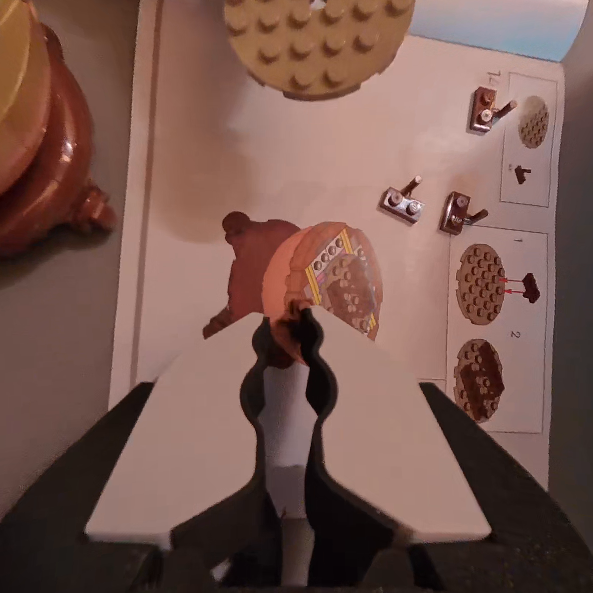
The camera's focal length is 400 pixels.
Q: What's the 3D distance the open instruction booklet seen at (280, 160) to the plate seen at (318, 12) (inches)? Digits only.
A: 2.3
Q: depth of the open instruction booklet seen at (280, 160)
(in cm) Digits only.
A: 16.3
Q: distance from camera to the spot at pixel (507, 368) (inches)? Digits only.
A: 6.5
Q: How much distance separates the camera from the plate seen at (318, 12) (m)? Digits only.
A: 0.111
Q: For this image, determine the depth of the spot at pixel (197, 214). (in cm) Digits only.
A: 15.4
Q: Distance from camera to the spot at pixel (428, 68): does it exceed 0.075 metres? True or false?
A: true
